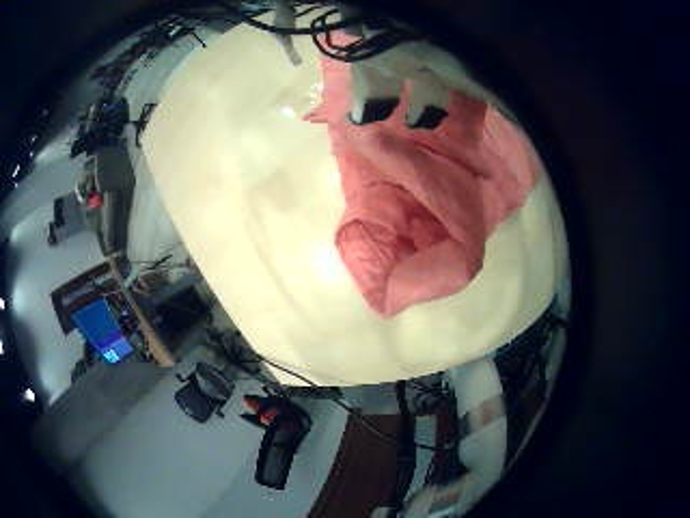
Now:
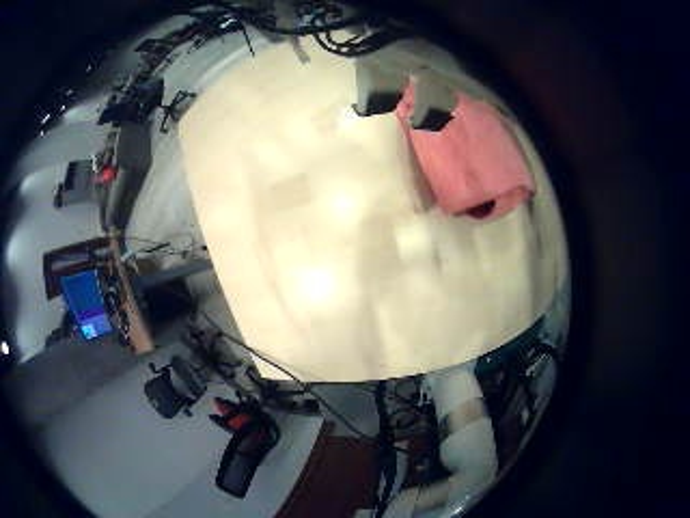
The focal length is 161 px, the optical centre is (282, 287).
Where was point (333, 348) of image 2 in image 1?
[346, 355]
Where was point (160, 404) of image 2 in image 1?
[193, 410]
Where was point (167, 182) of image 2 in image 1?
[154, 195]
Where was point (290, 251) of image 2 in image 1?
[283, 263]
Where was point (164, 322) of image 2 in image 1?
[183, 331]
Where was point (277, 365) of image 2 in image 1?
[292, 372]
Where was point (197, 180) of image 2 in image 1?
[172, 198]
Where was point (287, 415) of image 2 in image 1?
[316, 400]
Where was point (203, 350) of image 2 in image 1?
[225, 351]
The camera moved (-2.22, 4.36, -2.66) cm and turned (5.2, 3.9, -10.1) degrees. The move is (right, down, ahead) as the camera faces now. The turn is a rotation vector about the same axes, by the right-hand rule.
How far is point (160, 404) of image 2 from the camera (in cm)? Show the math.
Match in image 1: (193, 410)
Lens distortion: too large to triangulate
Depth ≈ 108.6 cm
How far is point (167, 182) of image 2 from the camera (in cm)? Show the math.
Match in image 1: (154, 195)
Lens distortion: too large to triangulate
Depth ≈ 151.5 cm
